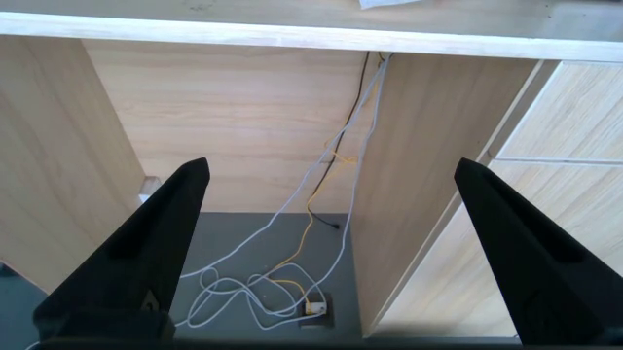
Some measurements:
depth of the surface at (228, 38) About 9.7 inches.
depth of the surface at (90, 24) About 9.4 inches.
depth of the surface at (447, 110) About 19.9 inches.
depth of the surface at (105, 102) About 33.9 inches.
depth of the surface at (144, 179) About 42.5 inches.
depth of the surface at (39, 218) About 25.4 inches.
